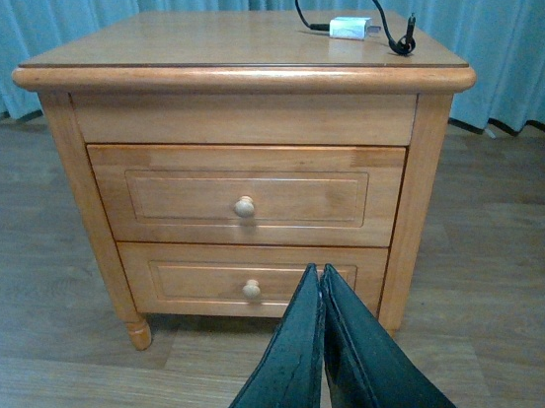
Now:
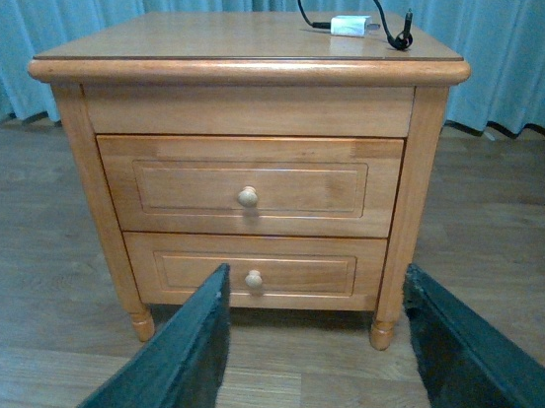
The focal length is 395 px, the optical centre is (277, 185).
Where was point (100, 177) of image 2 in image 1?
[91, 188]
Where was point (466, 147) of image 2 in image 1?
[467, 145]
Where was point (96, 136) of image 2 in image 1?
[86, 145]
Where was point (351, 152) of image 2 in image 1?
[352, 161]
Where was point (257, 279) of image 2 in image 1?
[255, 289]
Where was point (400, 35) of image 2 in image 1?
[402, 40]
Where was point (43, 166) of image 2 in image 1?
[38, 167]
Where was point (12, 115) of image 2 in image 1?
[6, 114]
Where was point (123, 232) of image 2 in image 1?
[117, 242]
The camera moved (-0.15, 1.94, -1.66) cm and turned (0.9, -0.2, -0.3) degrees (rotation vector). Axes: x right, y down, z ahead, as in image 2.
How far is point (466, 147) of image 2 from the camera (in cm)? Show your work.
Match in image 1: (467, 145)
Lens distortion: small
With the camera's turn undone = (467, 145) rotated by (-0.9, 0.2, 0.3) degrees = (469, 152)
Disparity in y = 152 - 147 = 5 px, too small to triangulate
Depth: about 132.7 cm
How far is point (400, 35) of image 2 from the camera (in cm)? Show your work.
Match in image 1: (402, 40)
Lens distortion: small
With the camera's turn undone = (402, 40) rotated by (-0.9, 0.2, 0.3) degrees = (404, 47)
Disparity in y = 47 - 35 = 12 px
Pixels from centre = 47 - 185 = -138 px
Depth = (focal length * move down - pixels from centre * move ahead) / disparity = (395 * 1.94 - (-138) * (-1.66)) / 12 = (766.3 - 229.08) / 12 = 537.22 / 12 = 44.8 cm
